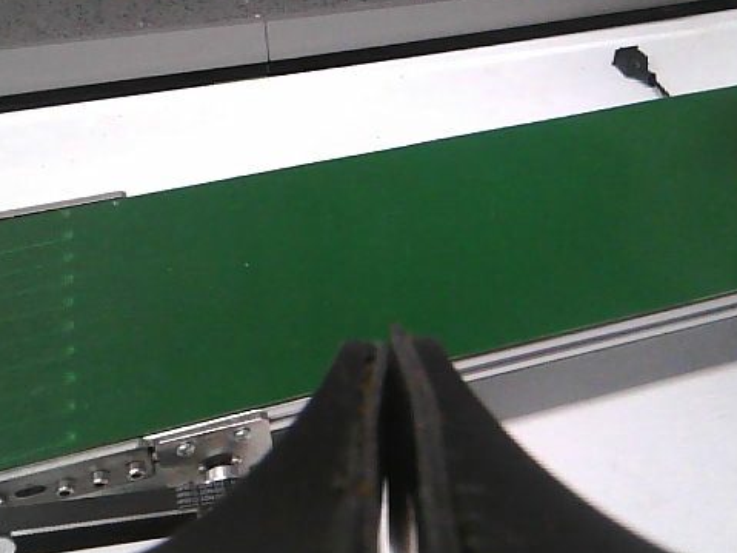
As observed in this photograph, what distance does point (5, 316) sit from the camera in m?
0.373

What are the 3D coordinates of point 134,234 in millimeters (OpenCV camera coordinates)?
(-124, -22, 407)

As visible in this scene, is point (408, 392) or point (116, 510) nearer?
point (408, 392)

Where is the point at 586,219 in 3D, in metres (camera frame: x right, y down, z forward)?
(0.121, -0.031, 0.416)

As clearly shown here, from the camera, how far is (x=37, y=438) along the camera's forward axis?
1.095 feet

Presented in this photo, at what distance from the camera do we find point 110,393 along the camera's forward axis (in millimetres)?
348

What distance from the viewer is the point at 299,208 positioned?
420 mm

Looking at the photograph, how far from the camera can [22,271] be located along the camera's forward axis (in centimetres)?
39.0

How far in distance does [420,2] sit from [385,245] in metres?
0.274

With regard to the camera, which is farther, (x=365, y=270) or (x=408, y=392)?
(x=365, y=270)

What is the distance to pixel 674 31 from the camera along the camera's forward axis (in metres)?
0.642

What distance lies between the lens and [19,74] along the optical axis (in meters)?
0.560

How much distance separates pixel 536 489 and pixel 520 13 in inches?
23.91

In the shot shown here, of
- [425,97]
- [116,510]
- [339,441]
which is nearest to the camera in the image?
[339,441]

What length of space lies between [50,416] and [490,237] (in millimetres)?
229

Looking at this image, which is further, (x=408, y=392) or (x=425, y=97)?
(x=425, y=97)

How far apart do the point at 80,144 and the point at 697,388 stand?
442 millimetres

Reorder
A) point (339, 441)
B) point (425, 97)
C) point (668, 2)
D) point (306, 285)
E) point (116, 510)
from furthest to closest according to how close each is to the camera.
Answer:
point (668, 2) > point (425, 97) > point (306, 285) > point (116, 510) > point (339, 441)

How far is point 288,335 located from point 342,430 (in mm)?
285

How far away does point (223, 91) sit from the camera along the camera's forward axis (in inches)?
23.34

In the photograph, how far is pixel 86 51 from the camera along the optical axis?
55.6cm

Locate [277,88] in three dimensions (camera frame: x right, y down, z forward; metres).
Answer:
(-0.072, -0.150, 0.597)
